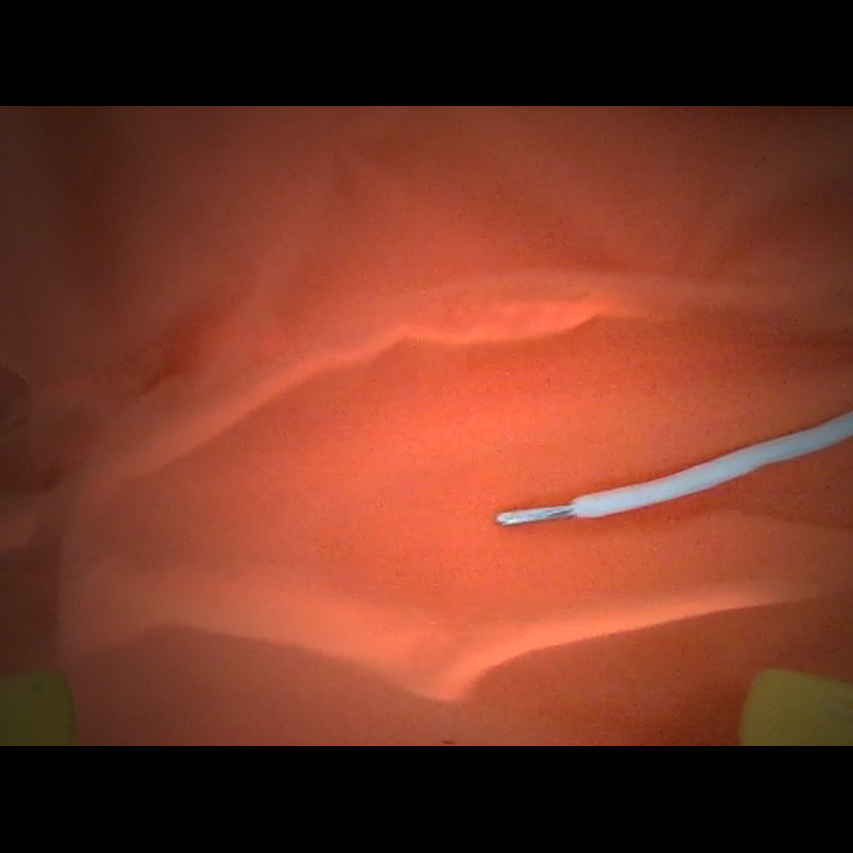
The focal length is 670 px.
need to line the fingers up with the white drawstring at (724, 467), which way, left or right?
right

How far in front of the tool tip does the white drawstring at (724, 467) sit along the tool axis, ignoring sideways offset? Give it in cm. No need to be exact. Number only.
8

